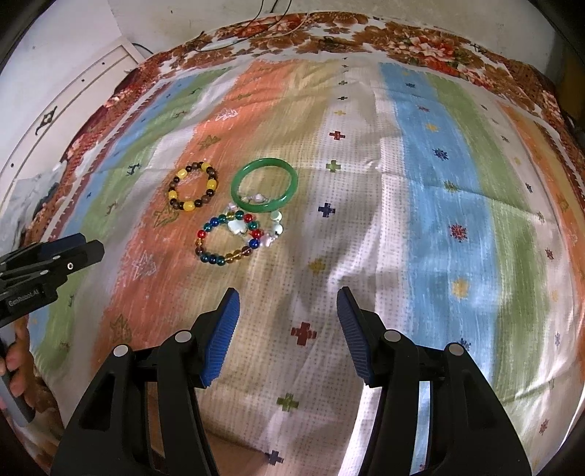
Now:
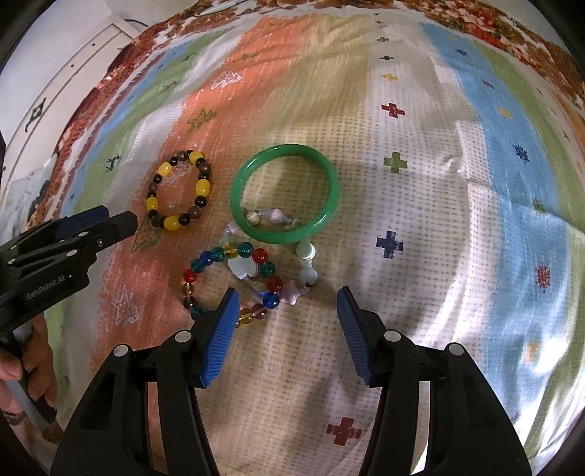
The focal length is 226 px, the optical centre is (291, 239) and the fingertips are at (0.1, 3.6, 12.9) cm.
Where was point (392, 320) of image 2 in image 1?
[330, 251]
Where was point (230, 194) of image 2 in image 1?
[230, 188]
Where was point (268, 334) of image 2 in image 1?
[251, 265]
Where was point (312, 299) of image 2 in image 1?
[279, 243]
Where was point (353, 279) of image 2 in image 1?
[303, 228]
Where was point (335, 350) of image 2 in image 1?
[294, 274]
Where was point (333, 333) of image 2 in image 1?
[293, 263]
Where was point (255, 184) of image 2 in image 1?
[246, 181]
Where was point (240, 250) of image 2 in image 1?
[236, 215]
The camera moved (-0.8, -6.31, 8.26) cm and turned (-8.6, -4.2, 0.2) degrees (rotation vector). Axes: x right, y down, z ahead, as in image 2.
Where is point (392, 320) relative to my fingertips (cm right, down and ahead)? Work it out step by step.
In image 1: (330, 251)
Lens distortion: too large to triangulate
Estimated depth ~ 10.9 cm
Right of the camera ~ 5.5 cm
Down from the camera ~ 4.4 cm
From the fingertips = (right, down, depth) - fingertips = (5.5, 4.4, 10.9) - (0.1, 3.6, 12.9) = (5.4, 0.8, -2.0) cm
Between the fingers? no
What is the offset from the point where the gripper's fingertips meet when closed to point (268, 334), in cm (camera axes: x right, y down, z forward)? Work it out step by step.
In image 1: (251, 265)
Lens distortion: small
Corrected for the turn = (251, 265) rotated by (8.6, 4.2, -0.2) degrees = (268, 231)
Shift in y = 231 - 334 = -103 px
Pixels from centre = 231 - 239 = -8 px
Depth = (focal length * move down - pixels from centre * move ahead) / shift = (226 * (-6.31) - (-8) * 8.26) / (-103) = (-1426.06 - (-66.08)) / (-103) = -1359.98 / (-103) = 13.2 cm
Right of the camera ~ -1.5 cm
Down from the camera ~ 5.9 cm
From the fingertips = (right, down, depth) - fingertips = (-1.5, 5.9, 13.2) - (0.1, 3.6, 12.9) = (-1.6, 2.3, 0.3) cm
Between the fingers? no
